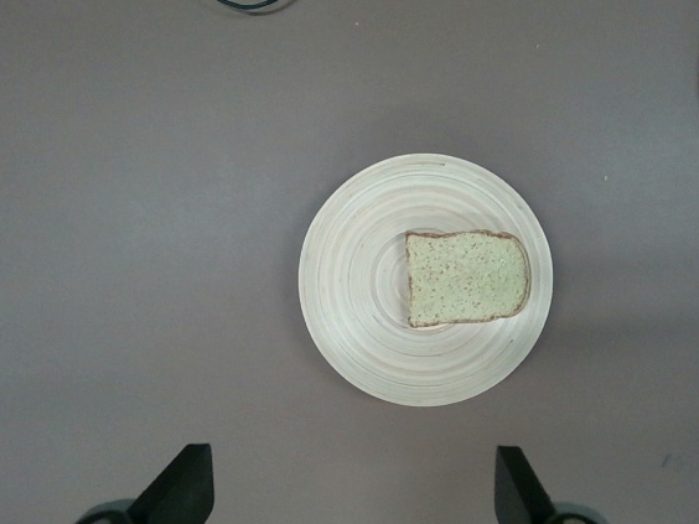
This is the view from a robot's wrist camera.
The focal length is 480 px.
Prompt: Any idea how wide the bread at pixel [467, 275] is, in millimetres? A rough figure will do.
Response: 142 millimetres.

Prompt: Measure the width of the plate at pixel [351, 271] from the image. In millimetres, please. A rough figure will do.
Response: 307 millimetres.

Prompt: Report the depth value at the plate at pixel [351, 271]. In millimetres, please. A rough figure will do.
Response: 599 millimetres.

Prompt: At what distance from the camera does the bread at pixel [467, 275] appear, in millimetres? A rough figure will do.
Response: 577 millimetres.

